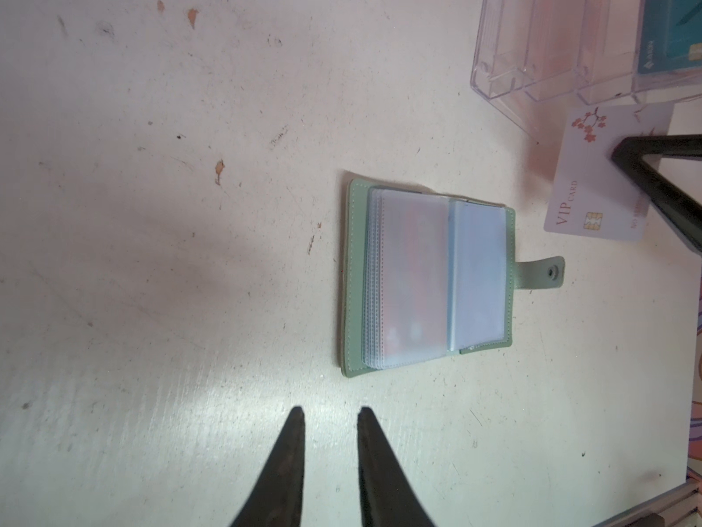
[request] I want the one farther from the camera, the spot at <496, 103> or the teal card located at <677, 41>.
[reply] the spot at <496, 103>
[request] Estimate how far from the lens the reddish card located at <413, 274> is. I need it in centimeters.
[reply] 18.2cm
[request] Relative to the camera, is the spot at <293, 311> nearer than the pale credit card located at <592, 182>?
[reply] yes
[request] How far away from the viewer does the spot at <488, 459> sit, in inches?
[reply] 9.7in
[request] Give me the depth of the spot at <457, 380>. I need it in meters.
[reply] 0.225m
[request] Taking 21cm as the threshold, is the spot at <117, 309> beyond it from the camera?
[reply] no
